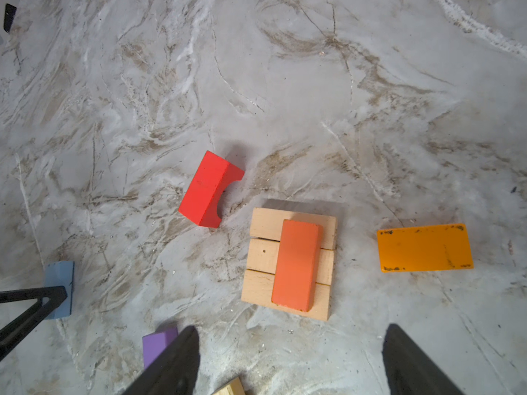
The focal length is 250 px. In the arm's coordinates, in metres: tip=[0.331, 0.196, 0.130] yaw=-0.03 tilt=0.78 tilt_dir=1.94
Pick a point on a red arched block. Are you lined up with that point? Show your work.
Red arched block: at (215, 174)
Where the gripper would land if it went straight down: (339, 297)
Gap right in the image ≈ -0.101 m
Gap up in the image ≈ 0.097 m
Image right, in the arm's axes = (cos(yaw), sin(yaw)) = (cos(-0.03), sin(-0.03)) = (1.000, -0.030)
Image up, in the arm's axes = (-sin(yaw), cos(yaw)) = (0.030, 1.000)
Move = gap right × image right + gap up × image up = -0.101 × (1.000, -0.030) + 0.097 × (0.030, 1.000) = (-0.098, 0.100) m
New position = tip + move = (0.331, 0.196) + (-0.098, 0.100) = (0.233, 0.296) m
Distance to move = √((-0.098)² + 0.100²) = 0.140 m
Lined up (within 0.02 m)? 0.140 ≥ 0.02, so no
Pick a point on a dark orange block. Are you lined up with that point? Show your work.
Dark orange block: at (301, 237)
Where the gripper would land if it went straight down: (339, 297)
Gap right in the image ≈ -0.022 m
Gap up in the image ≈ 0.043 m
Image right, in the arm's axes = (cos(yaw), sin(yaw)) = (cos(-0.03), sin(-0.03)) = (1.000, -0.030)
Image up, in the arm's axes = (-sin(yaw), cos(yaw)) = (0.030, 1.000)
Move = gap right × image right + gap up × image up = -0.022 × (1.000, -0.030) + 0.043 × (0.030, 1.000) = (-0.021, 0.044) m
New position = tip + move = (0.331, 0.196) + (-0.021, 0.044) = (0.310, 0.240) m
Distance to move = √((-0.021)² + 0.044²) = 0.049 m
Lined up (within 0.02 m)? 0.049 ≥ 0.02, so no
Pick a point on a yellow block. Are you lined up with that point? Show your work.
Yellow block: at (432, 247)
Where the gripper would land if it went straight down: (339, 297)
Gap right in the image ≈ 0.069 m
Gap up in the image ≈ 0.035 m
Image right, in the arm's axes = (cos(yaw), sin(yaw)) = (cos(-0.03), sin(-0.03)) = (1.000, -0.030)
Image up, in the arm's axes = (-sin(yaw), cos(yaw)) = (0.030, 1.000)
Move = gap right × image right + gap up × image up = 0.069 × (1.000, -0.030) + 0.035 × (0.030, 1.000) = (0.070, 0.033) m
New position = tip + move = (0.331, 0.196) + (0.070, 0.033) = (0.401, 0.229) m
Distance to move = √(0.070² + 0.033²) = 0.077 m
Lined up (within 0.02 m)? 0.077 ≥ 0.02, so no
